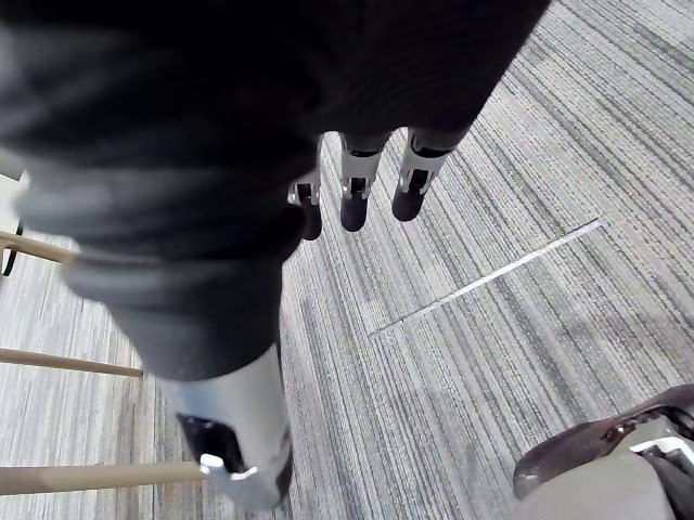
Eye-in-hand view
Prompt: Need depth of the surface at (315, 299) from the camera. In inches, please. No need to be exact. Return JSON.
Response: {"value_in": 24}

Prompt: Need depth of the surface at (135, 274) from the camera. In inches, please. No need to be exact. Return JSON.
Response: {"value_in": 2}

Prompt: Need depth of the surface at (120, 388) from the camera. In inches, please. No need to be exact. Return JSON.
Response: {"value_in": 38}

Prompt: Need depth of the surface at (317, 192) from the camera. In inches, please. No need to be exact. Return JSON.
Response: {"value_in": 6}

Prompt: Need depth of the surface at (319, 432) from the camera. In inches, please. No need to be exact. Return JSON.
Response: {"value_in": 20}

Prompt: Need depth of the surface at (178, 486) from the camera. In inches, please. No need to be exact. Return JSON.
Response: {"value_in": 27}

